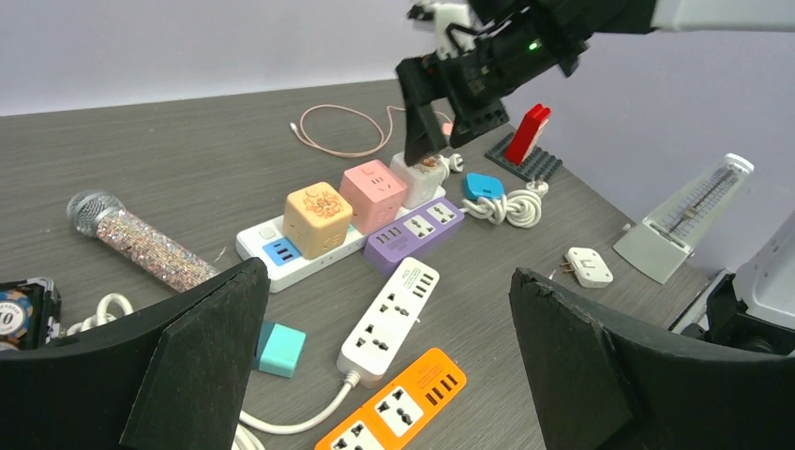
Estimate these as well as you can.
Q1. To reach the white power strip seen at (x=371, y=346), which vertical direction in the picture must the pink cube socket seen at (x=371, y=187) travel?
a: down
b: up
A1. a

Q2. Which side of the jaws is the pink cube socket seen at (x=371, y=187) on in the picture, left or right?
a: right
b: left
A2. b

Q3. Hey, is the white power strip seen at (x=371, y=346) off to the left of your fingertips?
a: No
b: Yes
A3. b

